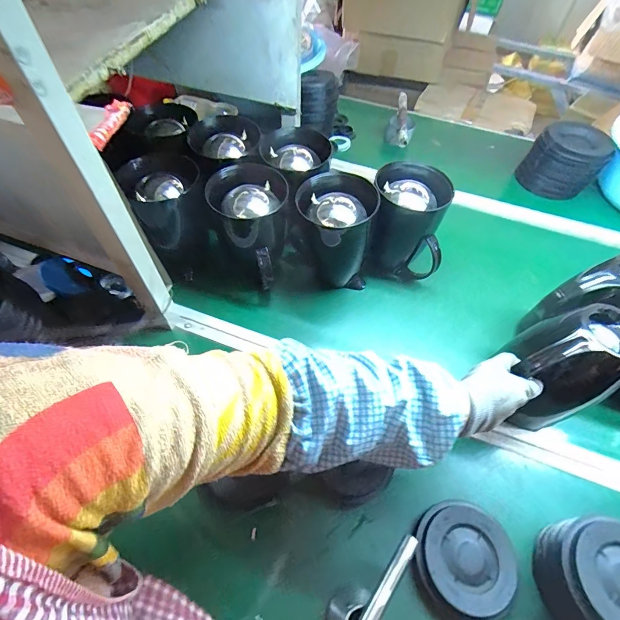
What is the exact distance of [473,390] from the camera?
0.398 metres

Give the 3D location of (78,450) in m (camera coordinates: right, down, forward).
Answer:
(-0.121, 0.073, 0.182)

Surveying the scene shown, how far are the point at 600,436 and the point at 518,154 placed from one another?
79.7cm

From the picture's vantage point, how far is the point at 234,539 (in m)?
0.446

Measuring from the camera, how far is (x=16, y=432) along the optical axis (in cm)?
16.3

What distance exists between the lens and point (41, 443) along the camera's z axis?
0.169 metres

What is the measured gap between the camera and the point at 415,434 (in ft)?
1.166

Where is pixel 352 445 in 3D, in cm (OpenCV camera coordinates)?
(4.0, 12.7, 32.7)

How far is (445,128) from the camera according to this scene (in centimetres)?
97.8

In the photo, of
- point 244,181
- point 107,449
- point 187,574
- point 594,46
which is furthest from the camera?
point 594,46

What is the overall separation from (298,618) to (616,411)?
0.574 m

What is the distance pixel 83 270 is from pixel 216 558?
51.0 cm

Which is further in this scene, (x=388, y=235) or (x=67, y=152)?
(x=388, y=235)

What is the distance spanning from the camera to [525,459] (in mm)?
520

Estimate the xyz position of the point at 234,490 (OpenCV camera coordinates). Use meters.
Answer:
(-0.102, 0.242, 0.468)

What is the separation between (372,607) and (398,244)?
0.520 m

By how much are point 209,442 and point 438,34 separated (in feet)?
5.369

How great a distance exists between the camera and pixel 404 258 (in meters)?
0.665

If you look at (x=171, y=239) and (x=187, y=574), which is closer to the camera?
(x=187, y=574)

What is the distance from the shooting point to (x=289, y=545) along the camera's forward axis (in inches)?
17.66

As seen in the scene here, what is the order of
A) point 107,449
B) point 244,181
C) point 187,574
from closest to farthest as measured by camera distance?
point 107,449, point 187,574, point 244,181

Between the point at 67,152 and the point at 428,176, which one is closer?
the point at 67,152

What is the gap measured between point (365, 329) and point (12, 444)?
0.594 meters
